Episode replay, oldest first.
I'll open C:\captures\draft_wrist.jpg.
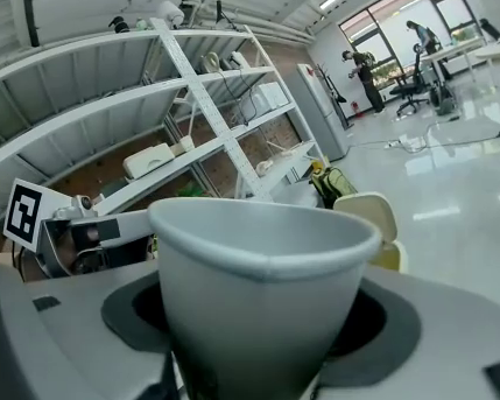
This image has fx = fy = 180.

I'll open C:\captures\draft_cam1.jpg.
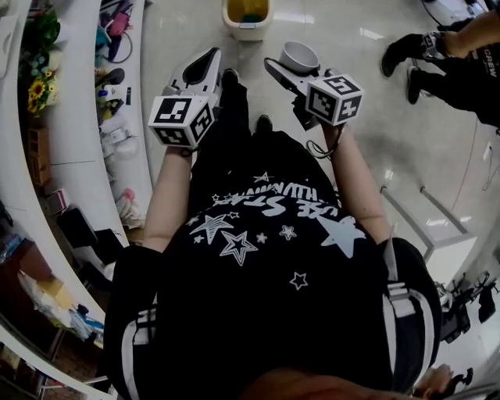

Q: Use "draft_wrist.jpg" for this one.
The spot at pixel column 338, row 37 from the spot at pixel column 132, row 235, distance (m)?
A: 5.63 m.
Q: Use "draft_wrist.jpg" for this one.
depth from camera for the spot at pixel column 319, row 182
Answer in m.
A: 1.41 m.
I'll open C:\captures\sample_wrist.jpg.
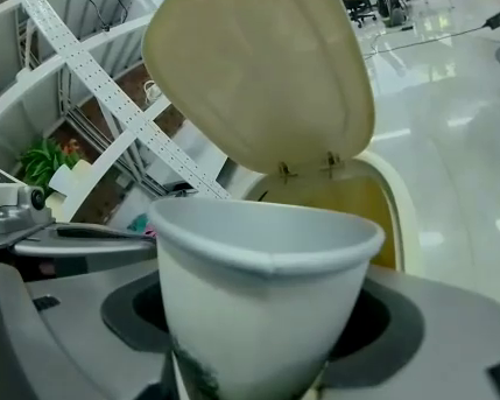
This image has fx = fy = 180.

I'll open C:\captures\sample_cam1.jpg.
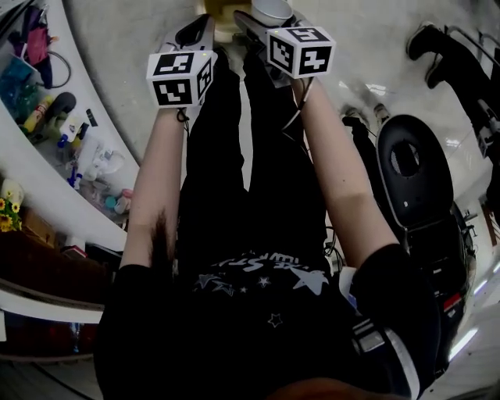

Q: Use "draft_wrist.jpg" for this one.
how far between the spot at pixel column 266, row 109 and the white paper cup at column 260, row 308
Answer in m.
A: 1.52 m.
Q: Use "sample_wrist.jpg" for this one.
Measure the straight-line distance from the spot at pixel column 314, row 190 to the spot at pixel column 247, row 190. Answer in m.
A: 0.10 m.
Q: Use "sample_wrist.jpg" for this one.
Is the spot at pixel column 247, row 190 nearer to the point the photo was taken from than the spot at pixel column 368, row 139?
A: No.
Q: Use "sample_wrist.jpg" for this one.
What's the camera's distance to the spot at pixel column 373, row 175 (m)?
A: 0.16 m.
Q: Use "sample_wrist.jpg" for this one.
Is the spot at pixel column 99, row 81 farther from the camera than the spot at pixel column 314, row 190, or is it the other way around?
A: The spot at pixel column 99, row 81.
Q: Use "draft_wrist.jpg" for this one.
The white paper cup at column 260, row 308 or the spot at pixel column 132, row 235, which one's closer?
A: The white paper cup at column 260, row 308.
